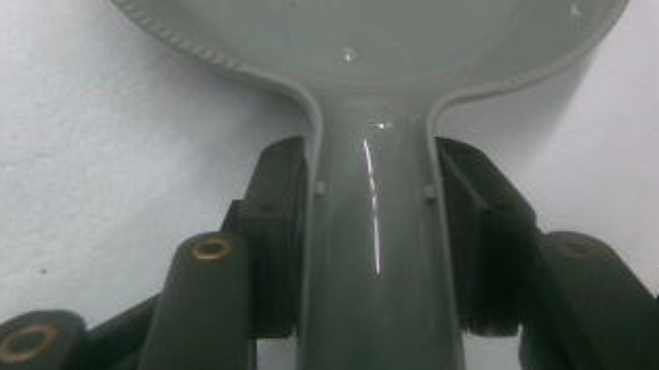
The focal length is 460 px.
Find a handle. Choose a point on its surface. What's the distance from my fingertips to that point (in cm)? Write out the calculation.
Where the fingertips would meet: pixel (363, 177), depth ≈ 11.4 cm
Handle: pixel (382, 352), depth ≈ 7.1 cm
Ahead = object depth - fingertip depth = 7.1 - 11.4 = -4.3 cm
Right of the fingertips ≈ -0.1 cm
Down from the fingertips ≈ 2.4 cm
Distance = sqrt(ahead^2 + right^2 + down^2) = sqrt((-4.3)^2 + (-0.1)^2 + 2.4^2) = 4.9 cm
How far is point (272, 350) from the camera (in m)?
0.094
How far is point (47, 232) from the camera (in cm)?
12.0
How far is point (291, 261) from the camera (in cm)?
7.5
